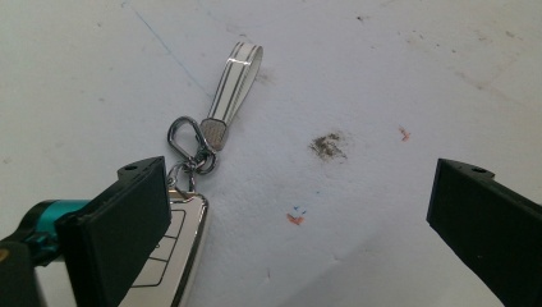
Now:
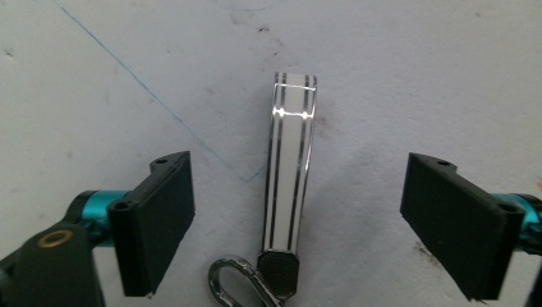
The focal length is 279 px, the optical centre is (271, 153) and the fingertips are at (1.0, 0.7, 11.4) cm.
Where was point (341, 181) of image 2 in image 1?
[269, 106]
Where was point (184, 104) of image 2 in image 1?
[186, 58]
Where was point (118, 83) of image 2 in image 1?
[152, 44]
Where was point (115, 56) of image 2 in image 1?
[155, 34]
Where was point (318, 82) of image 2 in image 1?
[263, 51]
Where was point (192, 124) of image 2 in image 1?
[187, 67]
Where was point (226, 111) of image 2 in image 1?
[209, 64]
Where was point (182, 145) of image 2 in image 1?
[177, 75]
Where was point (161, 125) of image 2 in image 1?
[169, 65]
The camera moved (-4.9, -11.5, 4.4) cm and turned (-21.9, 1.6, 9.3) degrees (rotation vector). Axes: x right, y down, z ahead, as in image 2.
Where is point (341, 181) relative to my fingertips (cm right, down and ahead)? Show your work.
Match in image 1: (269, 106)
Lens distortion: small
Without the rotation = (269, 106) rotated by (21.9, -1.6, -9.3) degrees = (242, -15)
Shift in y = -15 - 181 = -196 px
Pixels from centre = -15 - 153 = -168 px
Depth = (focal length * move down - pixels from centre * move ahead) / shift = (279 * (-11.5) - (-168) * 4.4) / (-196) = (-3208.5 - (-739.2)) / (-196) = -2469.3 / (-196) = 12.6 cm
Right of the camera = (x - centre x) * depth / focal length = (341 - 271) * 12.6 / 279 = 3.2 cm
Down from the camera = (y - centre y) * depth / focal length = (181 - 153) * 12.6 / 279 = 1.3 cm
From the fingertips = (right, down, depth) - fingertips = (3.2, 1.3, 12.6) - (1.0, 0.7, 11.4) = (2.2, 0.6, 1.2) cm
If I closed now, would that point be between the fingertips? maybe
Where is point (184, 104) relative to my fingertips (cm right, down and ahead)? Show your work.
Match in image 1: (186, 58)
Lens distortion: small
Without the rotation = (186, 58) rotated by (21.9, -1.6, -9.3) degrees = (128, -67)
Shift in y = -67 - 104 = -171 px
Pixels from centre = -67 - 153 = -220 px
Depth = (focal length * move down - pixels from centre * move ahead) / shift = (279 * (-11.5) - (-220) * 4.4) / (-171) = (-3208.5 - (-968)) / (-171) = -2240.5 / (-171) = 13.1 cm
Right of the camera = (x - centre x) * depth / focal length = (184 - 271) * 13.1 / 279 = -4.1 cm
Down from the camera = (y - centre y) * depth / focal length = (104 - 153) * 13.1 / 279 = -2.3 cm
From the fingertips = (right, down, depth) - fingertips = (-4.1, -2.3, 13.1) - (1.0, 0.7, 11.4) = (-5.1, -3.0, 1.7) cm
If I closed now, would that point be between the fingertips? no
